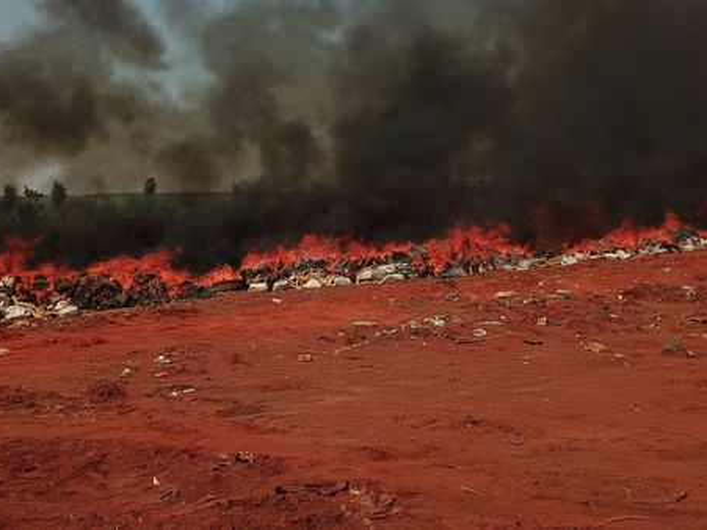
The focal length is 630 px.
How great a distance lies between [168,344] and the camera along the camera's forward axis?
34.9ft

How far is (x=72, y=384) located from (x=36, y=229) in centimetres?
1824

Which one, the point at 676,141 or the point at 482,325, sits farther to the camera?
the point at 676,141

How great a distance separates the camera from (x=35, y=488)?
433cm

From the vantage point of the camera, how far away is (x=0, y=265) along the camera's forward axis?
2197cm

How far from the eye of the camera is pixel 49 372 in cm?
862

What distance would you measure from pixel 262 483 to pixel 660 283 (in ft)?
40.6

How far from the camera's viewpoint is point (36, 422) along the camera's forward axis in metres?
5.93

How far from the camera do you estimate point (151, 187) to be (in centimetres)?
2977

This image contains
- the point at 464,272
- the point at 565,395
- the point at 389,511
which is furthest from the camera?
the point at 464,272

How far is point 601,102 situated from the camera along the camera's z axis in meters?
26.7

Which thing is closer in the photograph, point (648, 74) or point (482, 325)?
point (482, 325)

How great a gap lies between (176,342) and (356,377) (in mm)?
4145

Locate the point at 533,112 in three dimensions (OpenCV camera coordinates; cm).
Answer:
(785, -667, 2794)

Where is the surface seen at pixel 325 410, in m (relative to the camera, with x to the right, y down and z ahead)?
(-0.29, 1.47, 6.40)

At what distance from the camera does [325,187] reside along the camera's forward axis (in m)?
24.9

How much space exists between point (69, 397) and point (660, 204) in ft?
70.7

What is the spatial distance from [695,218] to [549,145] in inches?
234

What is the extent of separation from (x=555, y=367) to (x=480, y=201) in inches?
613

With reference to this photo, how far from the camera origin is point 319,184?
25.3 metres

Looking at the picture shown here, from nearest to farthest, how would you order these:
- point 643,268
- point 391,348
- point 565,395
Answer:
1. point 565,395
2. point 391,348
3. point 643,268

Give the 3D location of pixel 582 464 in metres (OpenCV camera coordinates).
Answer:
(1.66, 1.45, 4.66)

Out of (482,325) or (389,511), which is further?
(482,325)
